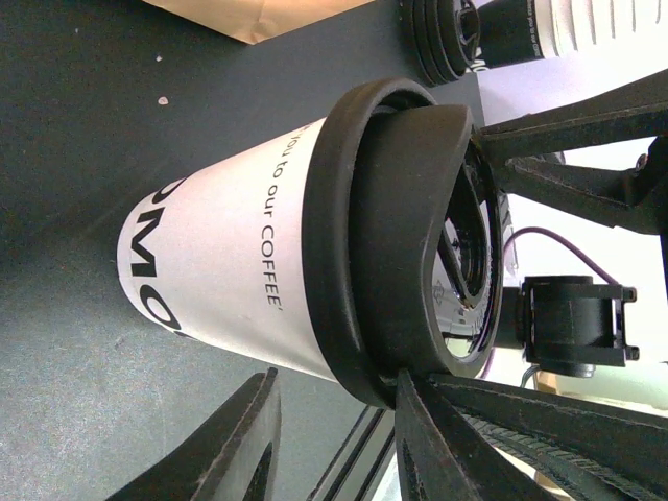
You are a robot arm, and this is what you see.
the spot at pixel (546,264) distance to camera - 28 in
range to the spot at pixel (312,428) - 10 in
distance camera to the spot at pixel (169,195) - 5 in
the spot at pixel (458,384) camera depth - 3 in
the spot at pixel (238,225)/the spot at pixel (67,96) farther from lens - the spot at pixel (67,96)
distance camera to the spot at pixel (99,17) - 6 in
